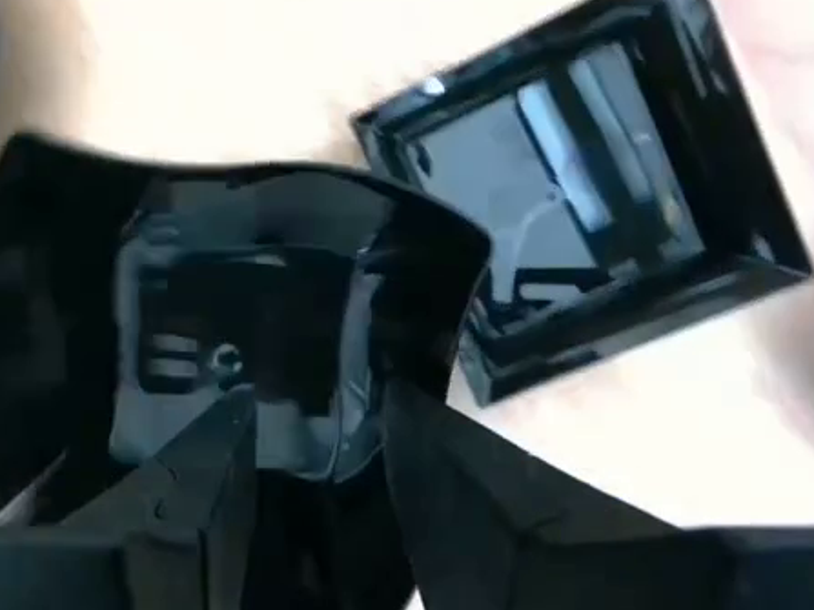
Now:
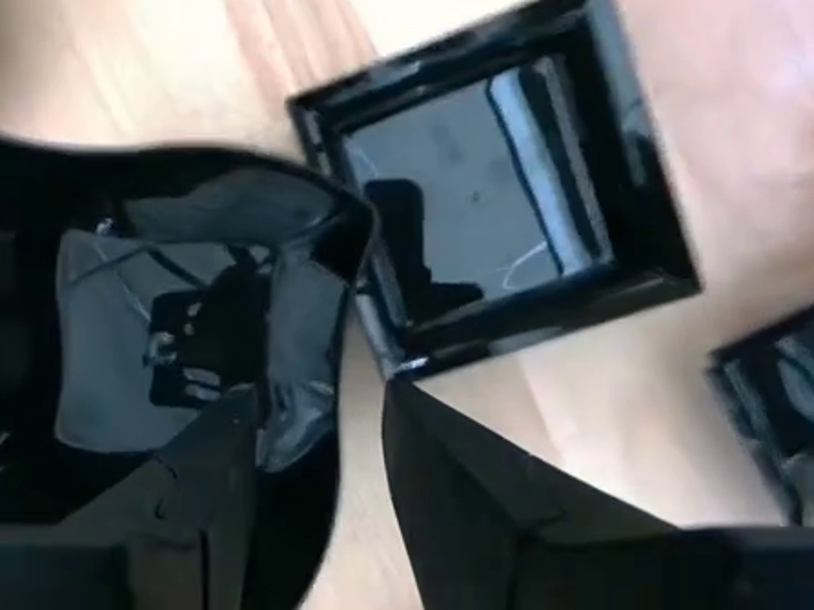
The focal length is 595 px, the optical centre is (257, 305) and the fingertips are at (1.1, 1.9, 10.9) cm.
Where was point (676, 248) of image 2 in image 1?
[779, 232]
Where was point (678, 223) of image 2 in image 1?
[782, 203]
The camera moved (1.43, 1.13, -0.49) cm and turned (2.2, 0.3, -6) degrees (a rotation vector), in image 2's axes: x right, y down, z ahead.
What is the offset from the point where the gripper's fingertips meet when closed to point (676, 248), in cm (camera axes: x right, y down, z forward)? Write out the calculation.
Match in image 1: (779, 232)
Lens distortion: small
With the camera's turn undone = (779, 232) rotated by (-2.2, -0.3, 6) degrees = (776, 310)
Shift in x = 776 - 676 = 100 px
Pixels from centre = 776 - 257 = 519 px
Depth = (focal length · move right - pixels from centre · move ahead) / shift = (595 · 1.43 - 519 · (-0.49)) / 100 = (850.85 - (-254.31)) / 100 = 1105.16 / 100 = 11.1 cm
Right of the camera = (x - centre x) · depth / focal length = (676 - 257) · 11.1 / 595 = 7.8 cm
Down from the camera = (y - centre y) · depth / focal length = (248 - 305) · 11.1 / 595 = -1.1 cm
From the fingertips = (right, down, depth) - fingertips = (7.8, -1.1, 11.1) - (1.1, 1.9, 10.9) = (6.7, -3.0, 0.2) cm
Would closing now pinch that exact spot? no
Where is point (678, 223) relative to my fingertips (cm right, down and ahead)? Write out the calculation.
Match in image 1: (782, 203)
Lens distortion: small
With the camera's turn undone = (782, 203) rotated by (-2.2, -0.3, 6) degrees = (781, 281)
Shift in x = 781 - 678 = 103 px
Pixels from centre = 781 - 257 = 524 px
Depth = (focal length · move right - pixels from centre · move ahead) / shift = (595 · 1.43 - 524 · (-0.49)) / 103 = (850.85 - (-256.76)) / 103 = 1107.61 / 103 = 10.8 cm
Right of the camera = (x - centre x) · depth / focal length = (678 - 257) · 10.8 / 595 = 7.6 cm
Down from the camera = (y - centre y) · depth / focal length = (223 - 305) · 10.8 / 595 = -1.5 cm
From the fingertips = (right, down, depth) - fingertips = (7.6, -1.5, 10.8) - (1.1, 1.9, 10.9) = (6.5, -3.4, -0.1) cm
Would closing now pinch that exact spot? no
